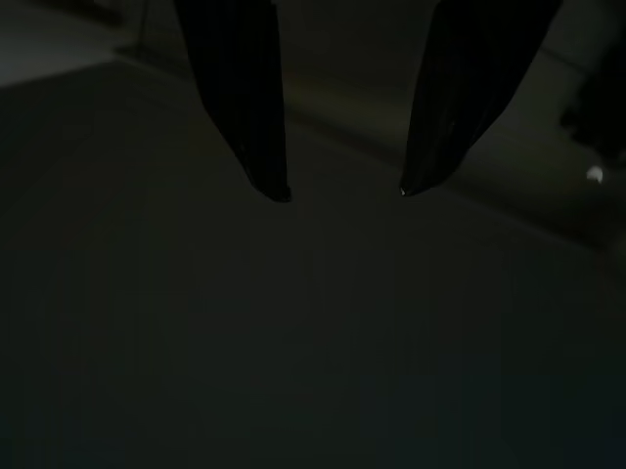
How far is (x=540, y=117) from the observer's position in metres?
0.82

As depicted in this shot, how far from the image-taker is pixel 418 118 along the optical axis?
0.319 feet

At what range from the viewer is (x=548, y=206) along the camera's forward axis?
875 millimetres

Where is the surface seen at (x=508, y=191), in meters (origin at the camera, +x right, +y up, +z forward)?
(0.444, 0.107, 0.868)

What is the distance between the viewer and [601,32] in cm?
82.4

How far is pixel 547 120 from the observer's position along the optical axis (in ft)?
2.70

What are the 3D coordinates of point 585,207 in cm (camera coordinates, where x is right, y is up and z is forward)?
(62.4, 7.3, 87.1)

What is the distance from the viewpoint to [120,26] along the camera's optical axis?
0.80m

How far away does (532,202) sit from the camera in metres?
0.87

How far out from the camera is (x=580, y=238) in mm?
836

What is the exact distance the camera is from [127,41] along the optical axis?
2.629 feet
